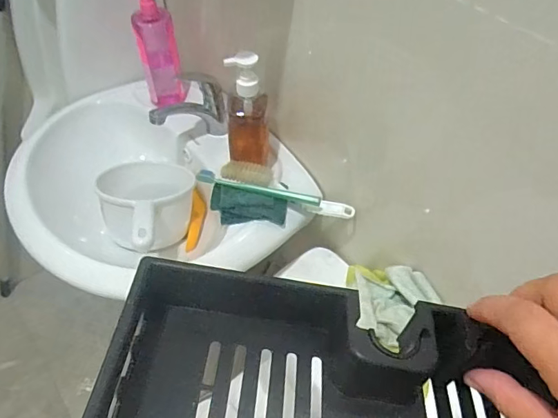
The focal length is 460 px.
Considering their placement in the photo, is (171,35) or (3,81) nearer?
(171,35)

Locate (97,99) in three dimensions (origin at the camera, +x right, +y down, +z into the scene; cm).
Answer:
(-33.0, -19.9, 82.7)

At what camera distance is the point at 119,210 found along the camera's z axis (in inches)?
28.36

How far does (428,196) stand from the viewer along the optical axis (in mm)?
700

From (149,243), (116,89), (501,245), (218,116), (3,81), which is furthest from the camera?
(3,81)

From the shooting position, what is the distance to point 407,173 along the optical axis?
70.5 centimetres

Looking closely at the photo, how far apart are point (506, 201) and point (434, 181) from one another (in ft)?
0.340

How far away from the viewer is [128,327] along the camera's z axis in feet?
0.744

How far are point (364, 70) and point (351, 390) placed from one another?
1.806ft

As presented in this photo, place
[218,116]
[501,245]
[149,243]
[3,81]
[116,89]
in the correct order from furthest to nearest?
[3,81] > [116,89] > [218,116] > [501,245] > [149,243]

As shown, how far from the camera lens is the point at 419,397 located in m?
0.263

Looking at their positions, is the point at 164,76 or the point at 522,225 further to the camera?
the point at 164,76

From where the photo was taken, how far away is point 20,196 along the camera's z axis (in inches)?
27.39

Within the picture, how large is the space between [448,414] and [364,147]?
0.514m

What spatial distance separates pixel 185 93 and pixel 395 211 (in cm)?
43.9

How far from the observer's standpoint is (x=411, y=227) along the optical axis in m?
0.712

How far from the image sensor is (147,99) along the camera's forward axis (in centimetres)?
87.5

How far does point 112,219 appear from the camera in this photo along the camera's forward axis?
0.719m

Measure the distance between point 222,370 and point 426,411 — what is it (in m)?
0.118

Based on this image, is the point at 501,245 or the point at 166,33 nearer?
the point at 501,245

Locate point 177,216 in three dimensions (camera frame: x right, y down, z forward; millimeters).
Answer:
(-160, 11, 721)

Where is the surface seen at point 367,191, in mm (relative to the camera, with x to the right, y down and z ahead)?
(140, -28, 726)

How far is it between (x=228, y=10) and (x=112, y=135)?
30.3 cm
